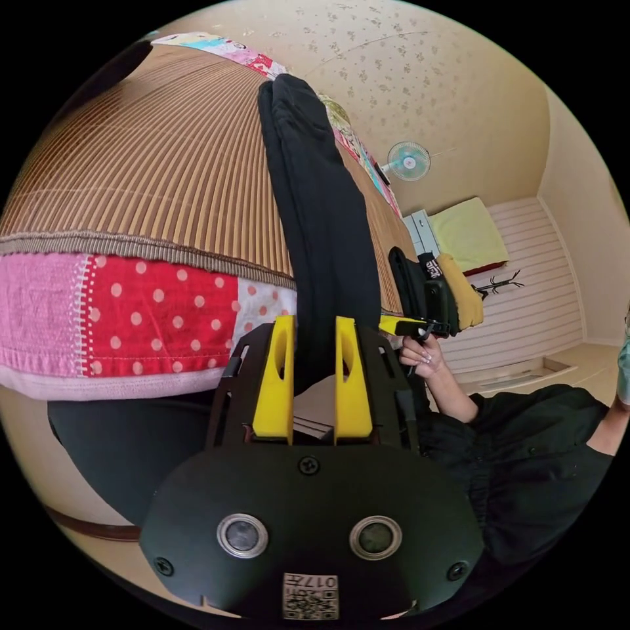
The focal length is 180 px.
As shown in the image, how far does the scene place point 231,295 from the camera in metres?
0.163

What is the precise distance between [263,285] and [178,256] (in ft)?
0.299

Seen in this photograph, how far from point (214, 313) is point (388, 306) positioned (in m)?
0.512

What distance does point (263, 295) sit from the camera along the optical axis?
0.192 metres

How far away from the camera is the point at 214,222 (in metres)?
0.152

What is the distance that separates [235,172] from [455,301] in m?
0.945

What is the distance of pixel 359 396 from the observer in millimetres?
74

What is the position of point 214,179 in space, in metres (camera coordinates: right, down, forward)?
(-0.117, -0.163, 0.154)

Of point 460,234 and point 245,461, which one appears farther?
point 460,234

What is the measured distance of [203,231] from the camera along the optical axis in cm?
14.1

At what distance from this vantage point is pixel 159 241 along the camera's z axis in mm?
108

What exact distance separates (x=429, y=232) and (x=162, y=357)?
9.900ft

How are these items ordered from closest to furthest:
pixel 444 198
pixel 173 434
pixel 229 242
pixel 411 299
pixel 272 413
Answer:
pixel 272 413 → pixel 173 434 → pixel 229 242 → pixel 411 299 → pixel 444 198

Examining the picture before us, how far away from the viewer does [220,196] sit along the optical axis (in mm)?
159

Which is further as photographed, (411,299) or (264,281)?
(411,299)

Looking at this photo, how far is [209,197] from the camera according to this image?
148mm

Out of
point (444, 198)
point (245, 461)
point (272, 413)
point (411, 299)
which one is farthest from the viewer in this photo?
point (444, 198)

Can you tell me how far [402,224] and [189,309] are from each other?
5.687ft

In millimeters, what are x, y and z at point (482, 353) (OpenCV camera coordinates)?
(2696, 499, 2309)

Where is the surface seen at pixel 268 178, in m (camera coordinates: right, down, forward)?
(-0.075, -0.223, 0.230)

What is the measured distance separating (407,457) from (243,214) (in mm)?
244

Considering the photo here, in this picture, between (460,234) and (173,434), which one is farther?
(460,234)

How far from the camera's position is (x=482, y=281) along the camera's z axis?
83.93 inches
